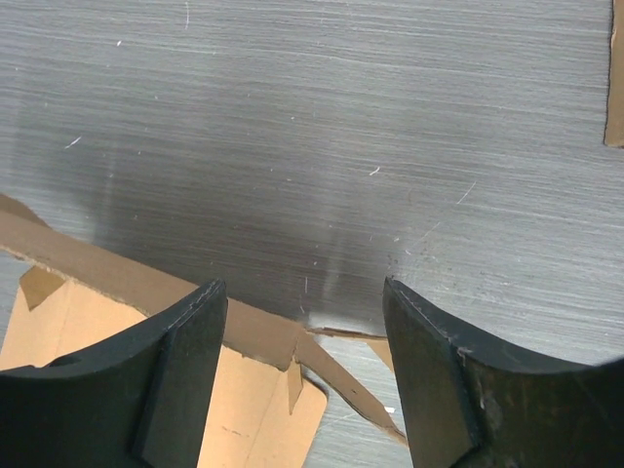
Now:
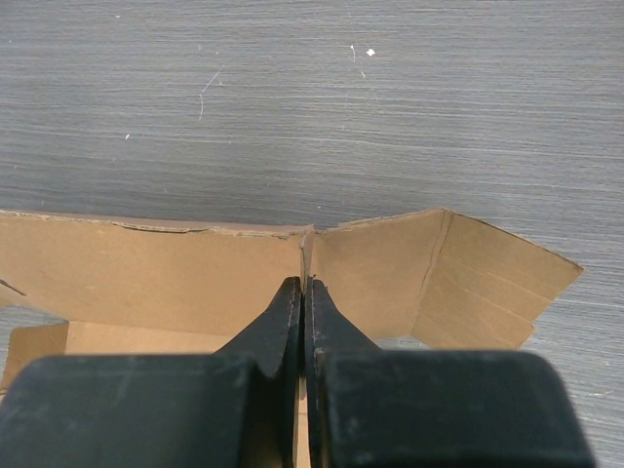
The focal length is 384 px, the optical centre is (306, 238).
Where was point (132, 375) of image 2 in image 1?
on the gripper
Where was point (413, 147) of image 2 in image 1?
[381, 65]
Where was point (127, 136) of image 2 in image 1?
[118, 43]
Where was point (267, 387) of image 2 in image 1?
on the gripper
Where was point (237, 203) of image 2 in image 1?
[220, 111]
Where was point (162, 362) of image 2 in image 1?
on the gripper
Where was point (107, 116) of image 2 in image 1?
[99, 21]
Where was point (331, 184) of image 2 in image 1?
[304, 97]
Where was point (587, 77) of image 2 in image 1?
[551, 0]
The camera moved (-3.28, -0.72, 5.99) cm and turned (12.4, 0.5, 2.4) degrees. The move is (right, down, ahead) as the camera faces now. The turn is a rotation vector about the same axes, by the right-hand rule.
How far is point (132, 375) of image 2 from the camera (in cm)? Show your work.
In image 1: it moves with the camera, so can't triangulate
Depth ≈ 3.4 cm
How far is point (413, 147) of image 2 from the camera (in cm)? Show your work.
In image 1: (381, 65)
Lens distortion: small
Without the rotation = (381, 65) rotated by (-12.4, -0.5, -2.4) degrees = (367, 155)
Disparity in x = 367 − 413 = -46 px
Pixels from centre = 367 − 306 = 61 px
Depth = (focal length × move right − pixels from centre × move ahead) ÷ disparity = (384 × (-3.28) − 61 × 5.99) ÷ (-46) = (-1259.52 − 365.39) ÷ (-46) = -1624.91 ÷ (-46) = 35.3 cm
